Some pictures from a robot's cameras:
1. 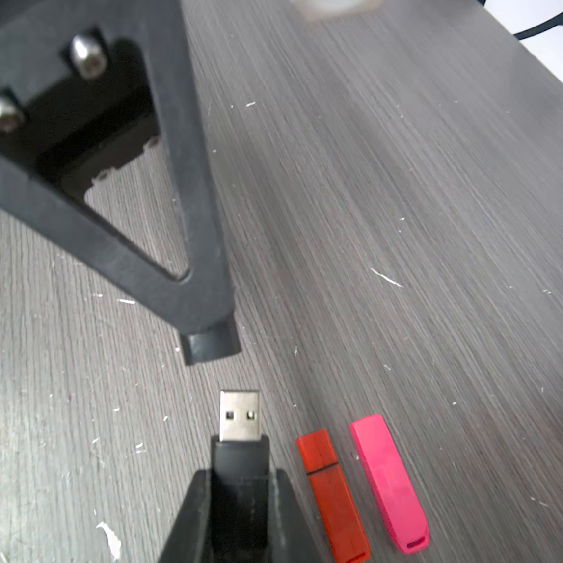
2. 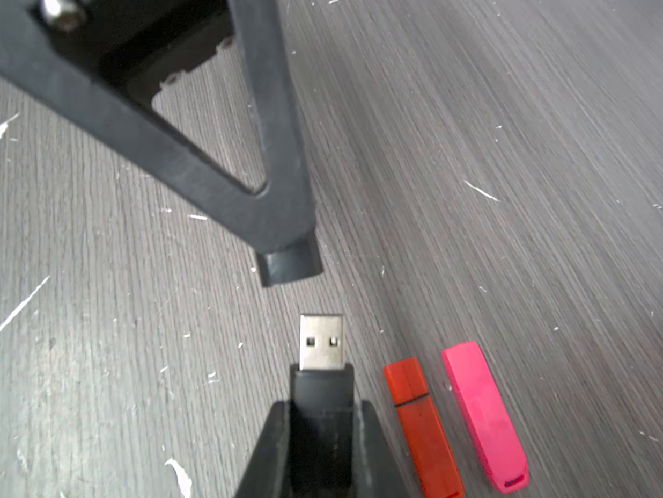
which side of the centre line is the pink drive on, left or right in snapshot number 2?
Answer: right
